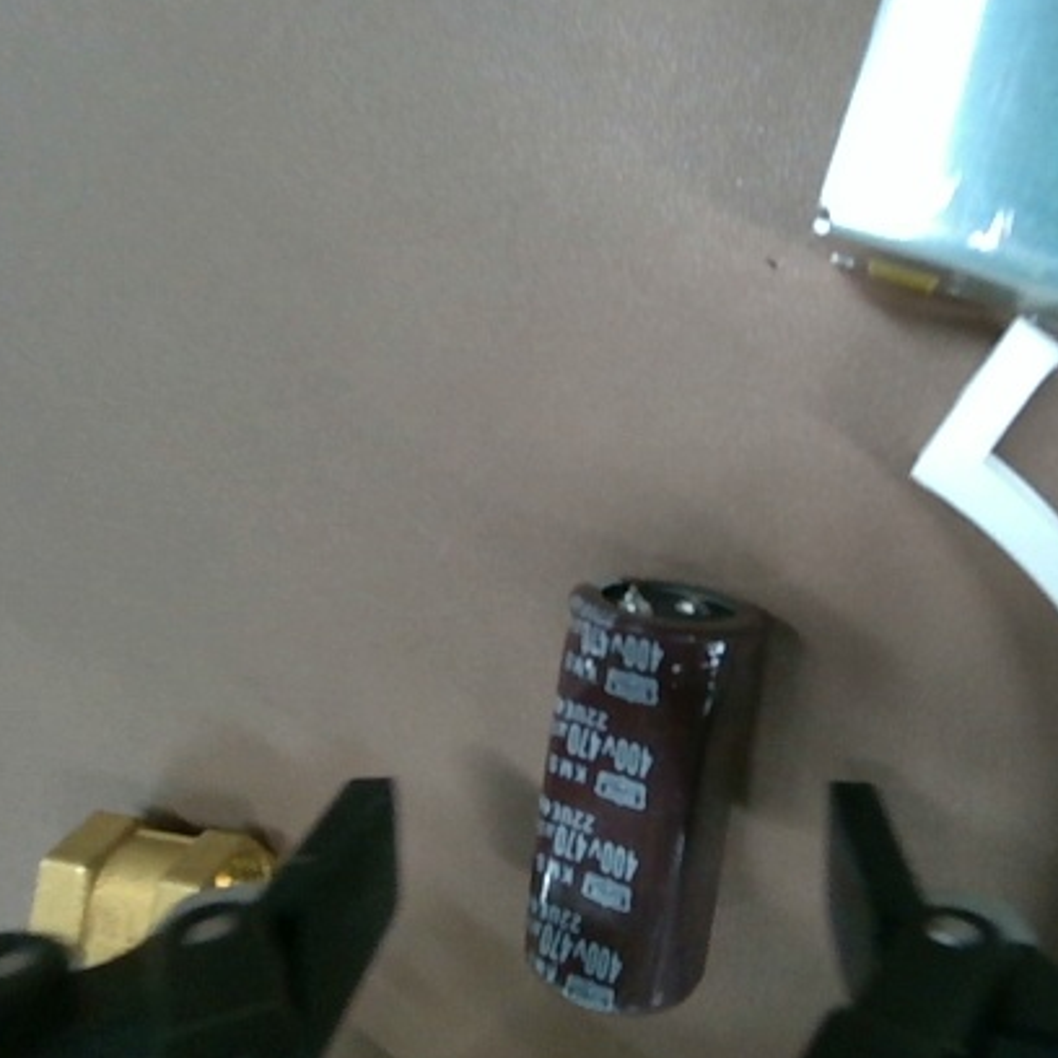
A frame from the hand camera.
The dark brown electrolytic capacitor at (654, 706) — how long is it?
I'd say 6.6 centimeters.

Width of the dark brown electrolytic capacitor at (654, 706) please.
I'd put it at 2.9 centimeters.

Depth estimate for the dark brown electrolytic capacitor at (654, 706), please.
Close to 14.7 centimeters.

